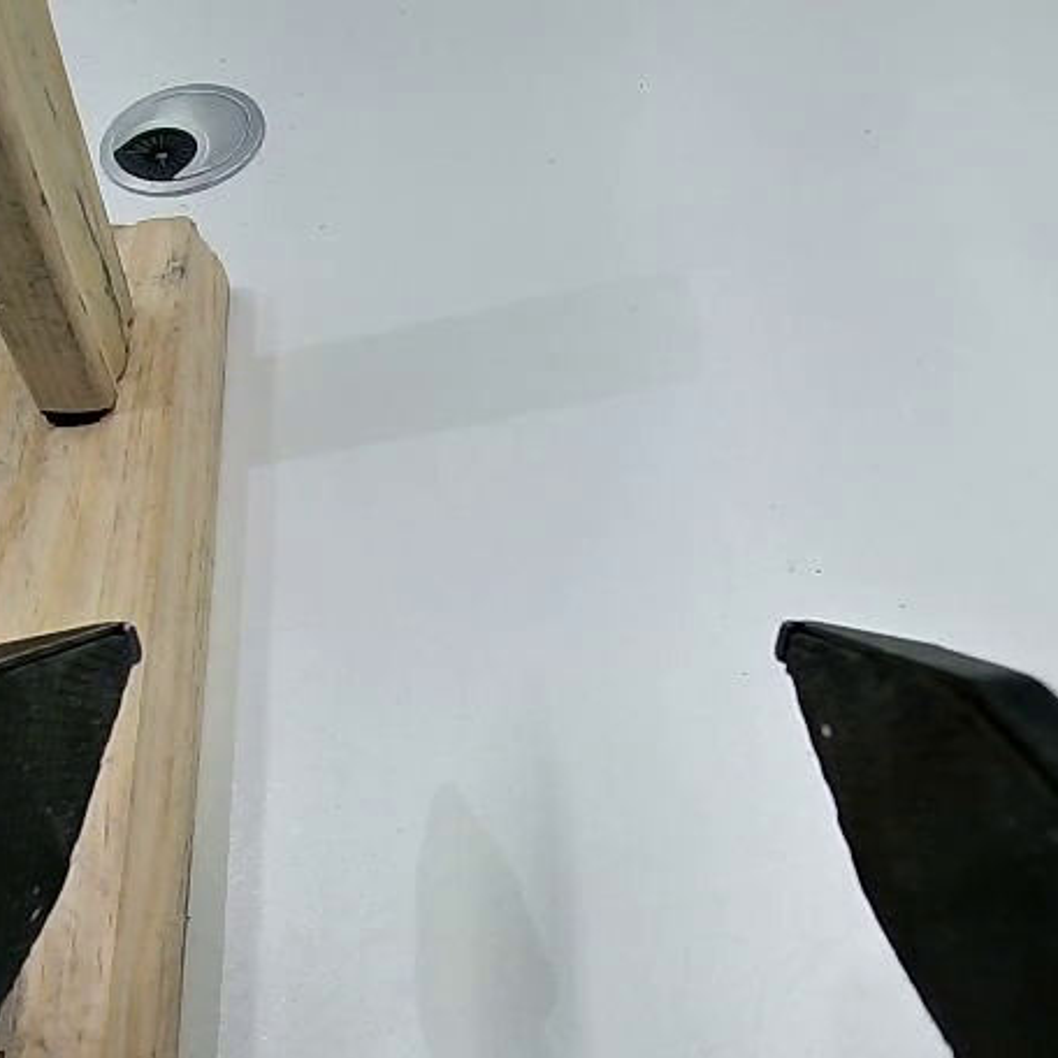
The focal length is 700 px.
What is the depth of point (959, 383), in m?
0.20
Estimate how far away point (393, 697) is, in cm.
16.9
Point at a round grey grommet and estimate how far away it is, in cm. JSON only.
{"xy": [189, 138], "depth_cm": 25.2}
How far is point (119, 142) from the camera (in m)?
0.25
